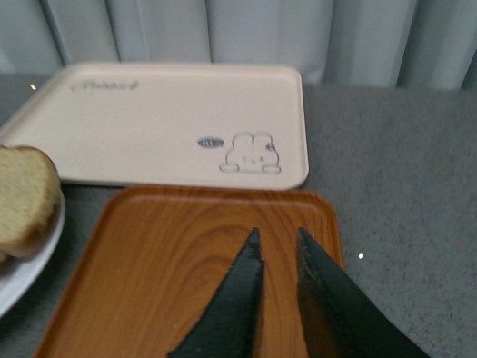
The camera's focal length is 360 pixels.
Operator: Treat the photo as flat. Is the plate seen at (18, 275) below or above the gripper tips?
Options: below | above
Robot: below
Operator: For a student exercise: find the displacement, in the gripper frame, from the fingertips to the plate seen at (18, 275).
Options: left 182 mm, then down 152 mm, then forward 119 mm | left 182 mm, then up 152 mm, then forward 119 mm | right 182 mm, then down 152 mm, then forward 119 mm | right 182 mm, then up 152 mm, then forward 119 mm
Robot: left 182 mm, then down 152 mm, then forward 119 mm
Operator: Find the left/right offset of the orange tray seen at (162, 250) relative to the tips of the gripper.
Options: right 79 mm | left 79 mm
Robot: left 79 mm
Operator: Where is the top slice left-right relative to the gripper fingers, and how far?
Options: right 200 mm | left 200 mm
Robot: left 200 mm
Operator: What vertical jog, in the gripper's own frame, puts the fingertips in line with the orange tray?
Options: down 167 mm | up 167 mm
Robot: down 167 mm
